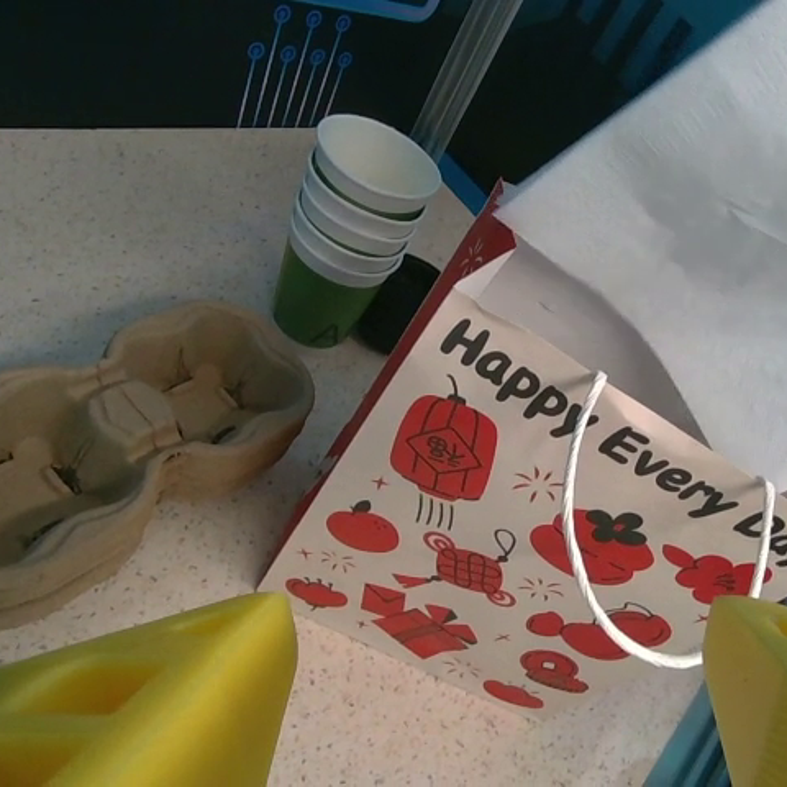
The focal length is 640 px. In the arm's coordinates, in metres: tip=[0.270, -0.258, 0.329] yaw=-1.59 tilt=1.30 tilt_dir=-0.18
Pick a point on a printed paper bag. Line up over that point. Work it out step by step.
Printed paper bag: pixel (422, 550)
Where the gripper would land: below the picture
Gap right in the picture: about 0.062 m
Gap up in the picture: about 0.132 m
Picture right, in the arm's axes = (cos(yaw), sin(yaw)) = (cos(-1.59), sin(-1.59)) = (-0.019, -1.000)
Picture up, in the arm's axes = (-sin(yaw), cos(yaw)) = (1.000, -0.019)
Move = gap right * picture right + gap up * picture up = 0.062 * (-0.019, -1.000) + 0.132 * (1.000, -0.019) = (0.131, -0.065) m
Target = tip + move = (0.270, -0.258) + (0.131, -0.065) = (0.401, -0.323) m
Distance to move = sqrt(0.131^2 + (-0.065)^2) = 0.146 m
Lined up to begin with (within 0.02 m)? 0.146 >= 0.02, so no
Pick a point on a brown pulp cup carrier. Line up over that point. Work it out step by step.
Brown pulp cup carrier: pixel (197, 400)
Where the gripper would land: below the picture
Gap right in the picture: about -0.070 m
Gap up in the picture: about 0.233 m
Picture right, in the arm's axes = (cos(yaw), sin(yaw)) = (cos(-1.59), sin(-1.59)) = (-0.019, -1.000)
Picture up, in the arm's axes = (-sin(yaw), cos(yaw)) = (1.000, -0.019)
Move = gap right * picture right + gap up * picture up = -0.070 * (-0.019, -1.000) + 0.233 * (1.000, -0.019) = (0.234, 0.066) m
Target = tip + move = (0.270, -0.258) + (0.234, 0.066) = (0.504, -0.192) m
Distance to move = sqrt(0.234^2 + 0.066^2) = 0.243 m
Lined up to begin with (within 0.02 m)? 0.243 >= 0.02, so no
